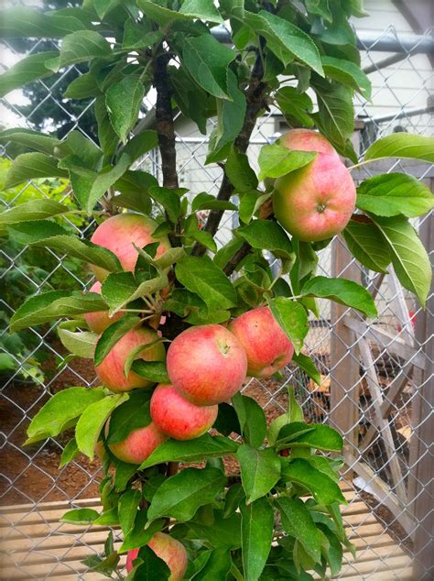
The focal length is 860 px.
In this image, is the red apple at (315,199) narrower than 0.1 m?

Yes

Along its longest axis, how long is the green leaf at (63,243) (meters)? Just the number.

0.098

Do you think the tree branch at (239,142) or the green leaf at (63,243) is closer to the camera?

green leaf

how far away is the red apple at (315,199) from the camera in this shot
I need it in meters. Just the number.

0.736

